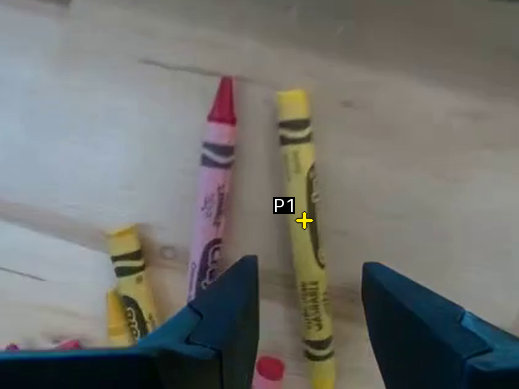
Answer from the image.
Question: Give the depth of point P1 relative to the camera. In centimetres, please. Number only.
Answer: 11.1

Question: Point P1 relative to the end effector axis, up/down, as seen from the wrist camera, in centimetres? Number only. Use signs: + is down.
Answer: -1.3

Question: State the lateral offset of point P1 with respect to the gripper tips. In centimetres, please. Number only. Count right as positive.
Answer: -0.5

